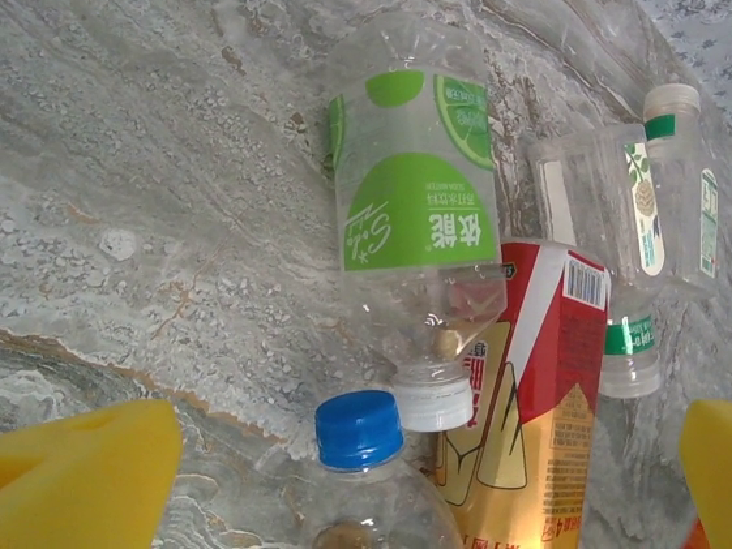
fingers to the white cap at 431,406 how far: 0.110 m from the fingertips.
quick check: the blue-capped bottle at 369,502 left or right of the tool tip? Left, no doubt.
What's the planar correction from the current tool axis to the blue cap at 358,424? In the gripper's own frame, pointing the fingers straight at the blue cap at 358,424 calls for a shift of 0.023 m to the left and 0.058 m down.
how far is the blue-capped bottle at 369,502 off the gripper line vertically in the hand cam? You need 0.126 m down.
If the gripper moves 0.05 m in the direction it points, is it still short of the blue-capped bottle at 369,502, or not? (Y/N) Y
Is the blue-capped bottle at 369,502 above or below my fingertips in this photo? The blue-capped bottle at 369,502 appears below the fingertips in the photo.
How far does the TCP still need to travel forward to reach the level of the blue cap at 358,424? Roughly 0.058 m ahead of the tips.
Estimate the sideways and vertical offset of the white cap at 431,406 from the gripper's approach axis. The in-plane displacement from the gripper axis to the white cap at 431,406 amounts to 0.002 m to the right and 0.074 m down.
